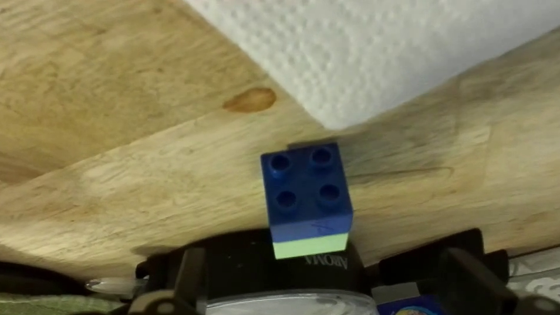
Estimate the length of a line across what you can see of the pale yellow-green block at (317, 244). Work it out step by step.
Actual size ≈ 3.2 cm
Edge pixels: (274, 251), (346, 241)
Size in pixels = √((346 − 274)² + (251 − 241)²) = 73 px
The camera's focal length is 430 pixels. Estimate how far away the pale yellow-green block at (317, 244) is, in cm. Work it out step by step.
Distance from the camera = focal length × actual size / size in pixels = 430 × 3.2 / 73 = 18.8 cm
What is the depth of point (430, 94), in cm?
15.2
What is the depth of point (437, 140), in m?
0.18
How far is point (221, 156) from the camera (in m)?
0.17
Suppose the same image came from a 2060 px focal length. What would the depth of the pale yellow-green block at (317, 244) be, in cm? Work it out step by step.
Distance from the camera = focal length × actual size / size in pixels = 2060 × 3.2 / 73 = 90.3 cm
